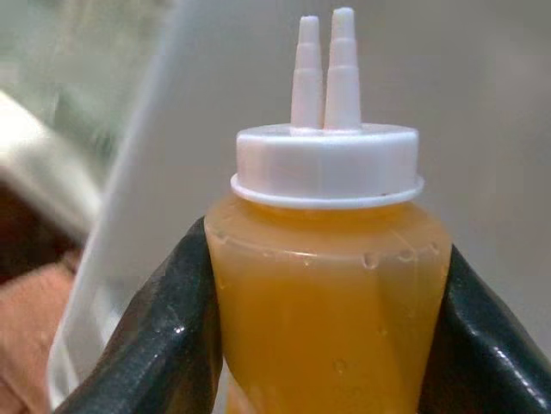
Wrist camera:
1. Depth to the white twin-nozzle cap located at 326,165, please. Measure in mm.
It's 57 mm away.
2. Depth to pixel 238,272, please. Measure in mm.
It's 60 mm away.
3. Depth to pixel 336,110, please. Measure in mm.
It's 61 mm away.
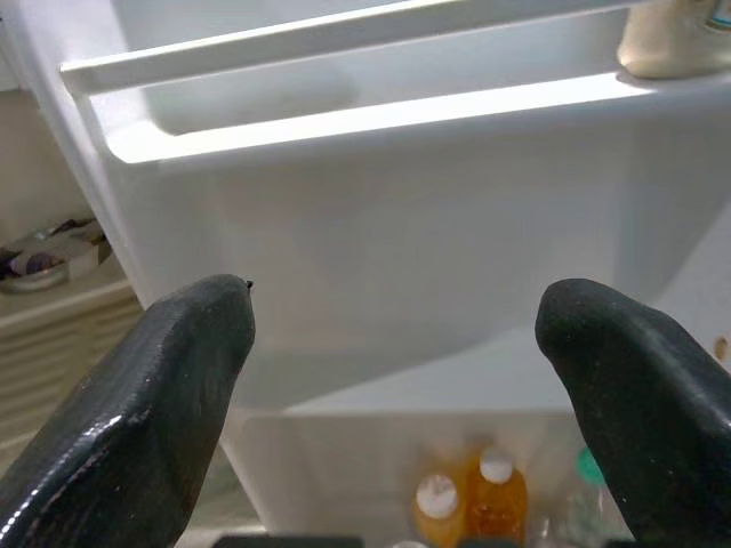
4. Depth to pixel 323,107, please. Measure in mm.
It's 287 mm away.
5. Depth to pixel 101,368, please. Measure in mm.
It's 63 mm away.
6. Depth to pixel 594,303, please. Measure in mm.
It's 83 mm away.
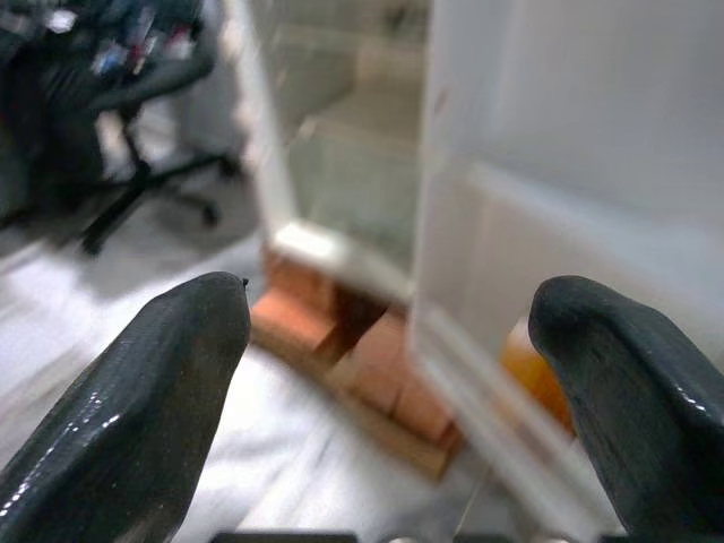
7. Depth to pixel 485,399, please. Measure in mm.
It's 576 mm away.
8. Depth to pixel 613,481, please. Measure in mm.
It's 74 mm away.
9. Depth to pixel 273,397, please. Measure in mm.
It's 984 mm away.
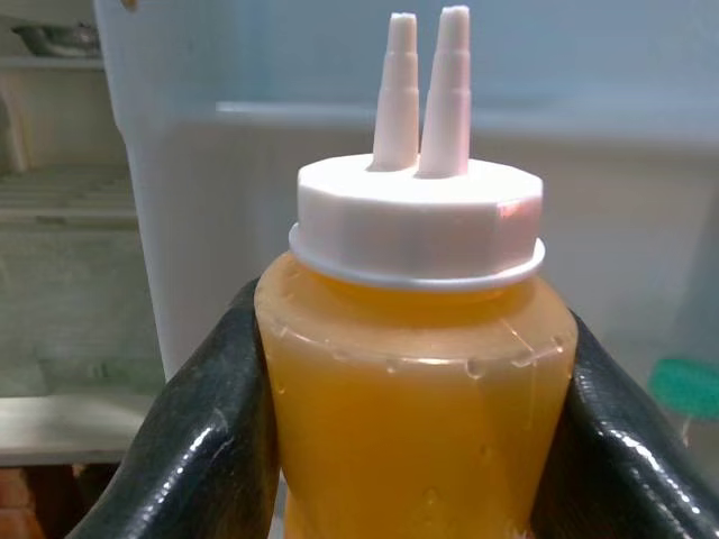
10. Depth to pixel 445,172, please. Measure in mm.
It's 62 mm away.
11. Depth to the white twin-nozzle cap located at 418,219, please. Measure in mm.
It's 55 mm away.
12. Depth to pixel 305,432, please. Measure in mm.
It's 62 mm away.
